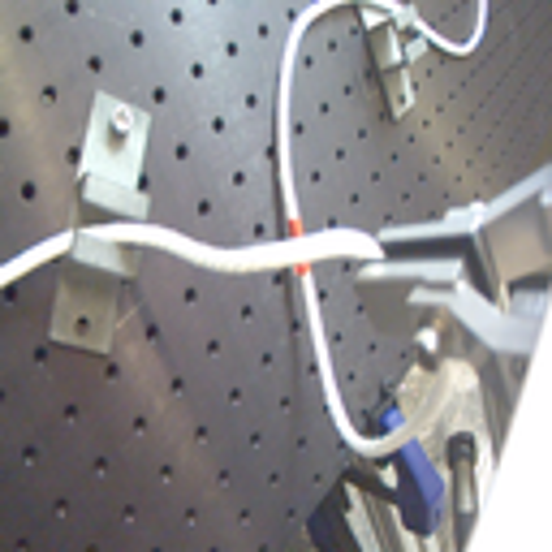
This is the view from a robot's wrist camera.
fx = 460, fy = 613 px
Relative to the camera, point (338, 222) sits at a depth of 11.3 inches.
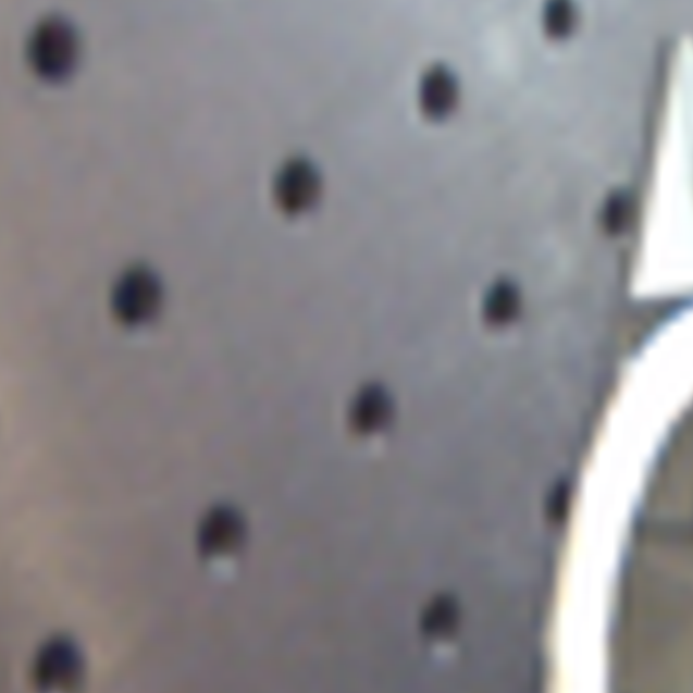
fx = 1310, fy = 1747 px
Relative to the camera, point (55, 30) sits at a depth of 6.5 inches.
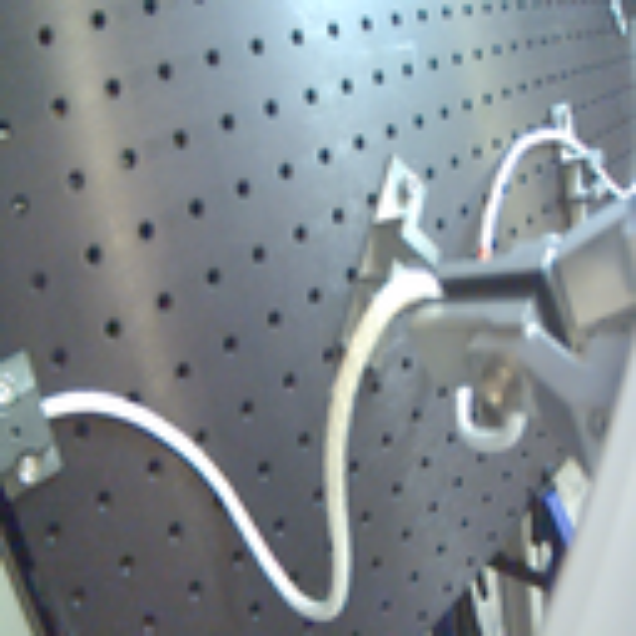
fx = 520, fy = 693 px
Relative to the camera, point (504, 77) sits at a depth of 13.9 inches.
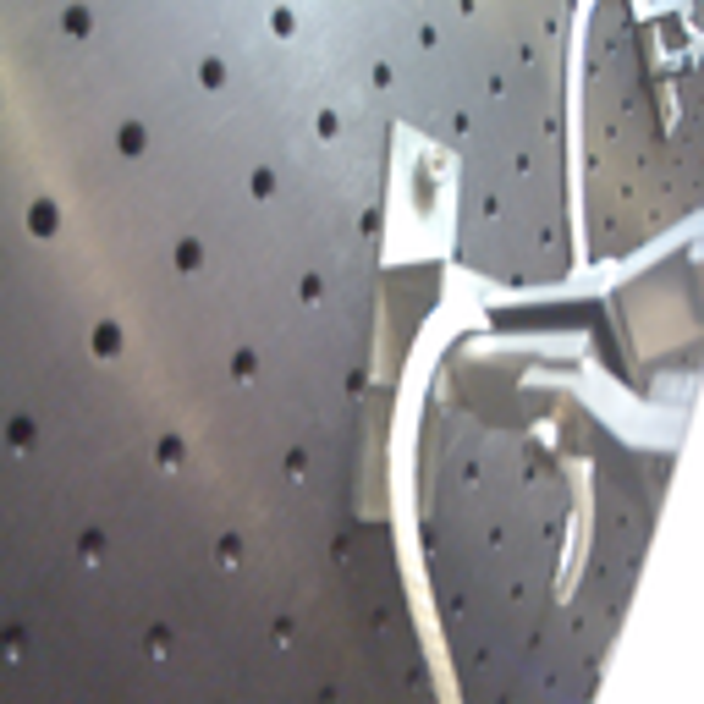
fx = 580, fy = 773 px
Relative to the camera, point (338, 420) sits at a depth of 6.2 inches.
